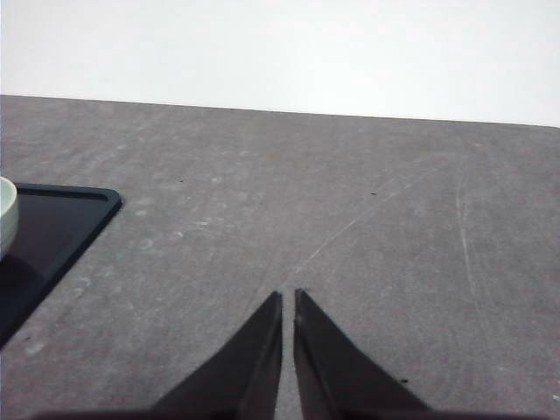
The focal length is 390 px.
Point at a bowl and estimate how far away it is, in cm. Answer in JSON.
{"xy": [6, 214], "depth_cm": 28.5}
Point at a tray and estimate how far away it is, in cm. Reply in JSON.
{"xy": [52, 232], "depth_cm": 36.4}
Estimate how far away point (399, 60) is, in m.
0.653
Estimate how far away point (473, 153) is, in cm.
57.4
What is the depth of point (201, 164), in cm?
50.9
